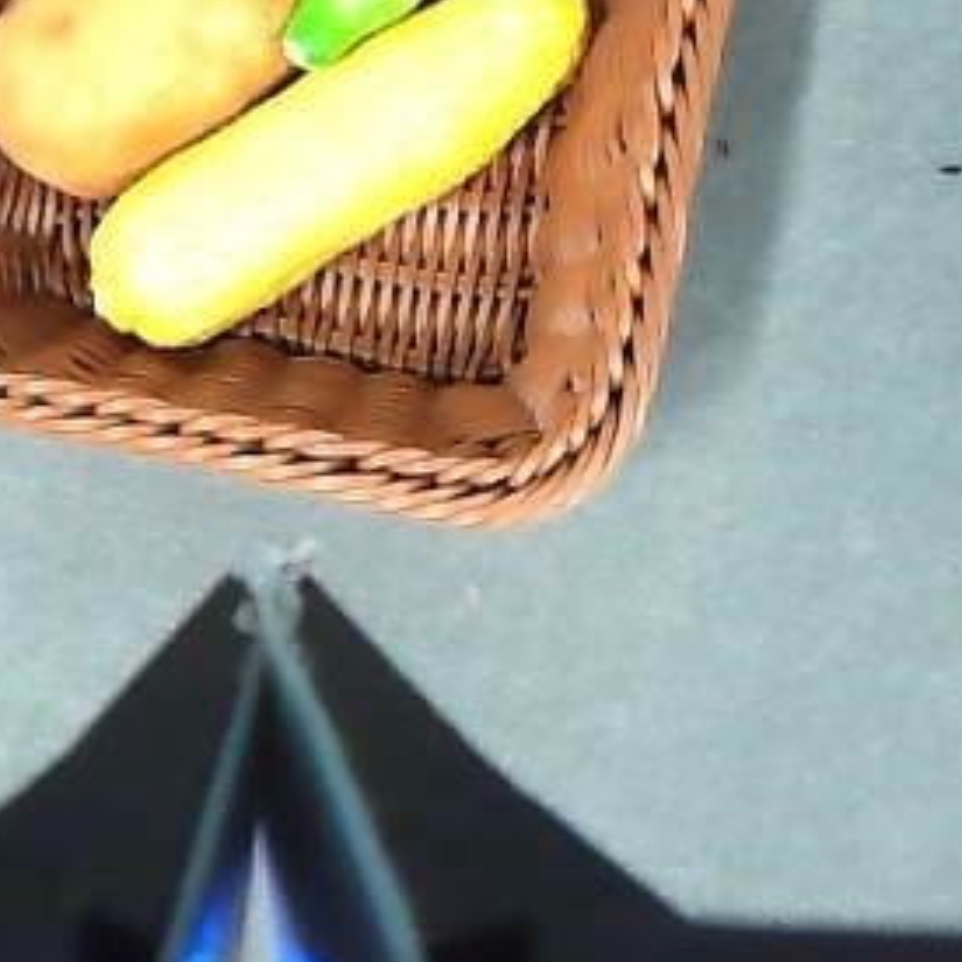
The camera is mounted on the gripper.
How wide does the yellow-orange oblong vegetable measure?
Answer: 3.9 cm
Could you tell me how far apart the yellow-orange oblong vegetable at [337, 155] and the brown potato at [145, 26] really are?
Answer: 5.2 cm
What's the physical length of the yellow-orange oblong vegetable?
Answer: 13.3 cm
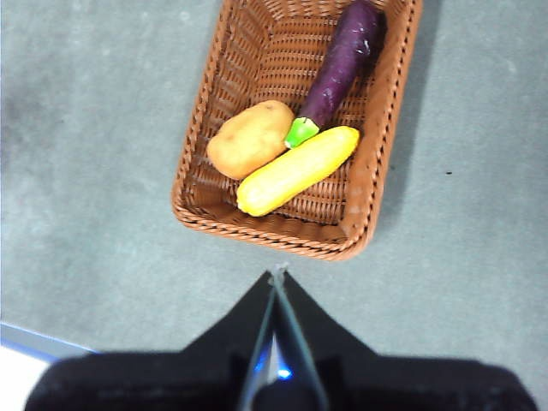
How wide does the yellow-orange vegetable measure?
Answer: 3.9 cm
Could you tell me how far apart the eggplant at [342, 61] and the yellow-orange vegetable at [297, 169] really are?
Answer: 11.0 cm
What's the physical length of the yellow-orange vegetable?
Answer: 13.5 cm
